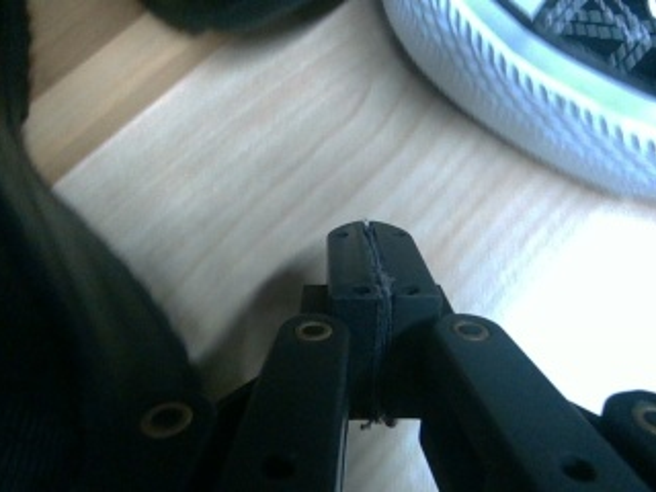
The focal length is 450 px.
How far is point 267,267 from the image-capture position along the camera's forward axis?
0.429 feet

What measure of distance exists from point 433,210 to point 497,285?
0.028 m

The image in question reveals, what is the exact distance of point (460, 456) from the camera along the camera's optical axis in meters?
0.065

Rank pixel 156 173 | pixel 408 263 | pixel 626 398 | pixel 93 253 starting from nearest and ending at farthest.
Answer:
1. pixel 626 398
2. pixel 408 263
3. pixel 93 253
4. pixel 156 173

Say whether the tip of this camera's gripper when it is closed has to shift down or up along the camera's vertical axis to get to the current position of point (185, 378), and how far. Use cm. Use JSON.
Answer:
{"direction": "down", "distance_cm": 2.6}

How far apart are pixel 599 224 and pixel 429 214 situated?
0.160 ft

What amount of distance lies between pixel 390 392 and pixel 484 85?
0.085m

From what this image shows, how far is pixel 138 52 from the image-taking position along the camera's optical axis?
0.151 meters

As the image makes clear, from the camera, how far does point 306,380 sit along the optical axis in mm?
63

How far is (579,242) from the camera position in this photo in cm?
12.8

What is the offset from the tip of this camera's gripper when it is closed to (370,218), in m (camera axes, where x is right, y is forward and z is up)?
(0.004, 0.020, 0.016)

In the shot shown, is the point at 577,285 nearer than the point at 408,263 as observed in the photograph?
No

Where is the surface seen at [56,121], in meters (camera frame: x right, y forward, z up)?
(-0.090, 0.146, 0.041)

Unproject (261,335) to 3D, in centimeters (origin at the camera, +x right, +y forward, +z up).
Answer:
(-1.9, 12.6, -2.5)

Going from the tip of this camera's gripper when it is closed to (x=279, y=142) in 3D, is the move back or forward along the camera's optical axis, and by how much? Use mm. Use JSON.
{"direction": "forward", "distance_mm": 28}

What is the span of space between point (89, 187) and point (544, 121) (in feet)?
0.447

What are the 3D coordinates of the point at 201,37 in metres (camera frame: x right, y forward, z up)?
(-0.044, 0.152, 0.072)

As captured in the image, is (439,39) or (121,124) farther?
(121,124)

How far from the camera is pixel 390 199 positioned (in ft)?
0.441

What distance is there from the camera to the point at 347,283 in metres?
0.082

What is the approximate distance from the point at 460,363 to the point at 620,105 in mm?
83

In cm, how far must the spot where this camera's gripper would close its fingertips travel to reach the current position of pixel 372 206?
2.9

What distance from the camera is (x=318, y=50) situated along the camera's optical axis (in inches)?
5.93

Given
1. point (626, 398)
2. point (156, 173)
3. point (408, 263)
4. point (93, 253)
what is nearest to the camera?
point (626, 398)

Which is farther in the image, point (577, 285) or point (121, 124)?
point (121, 124)

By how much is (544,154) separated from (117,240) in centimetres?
12.9

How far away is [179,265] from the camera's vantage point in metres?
0.132
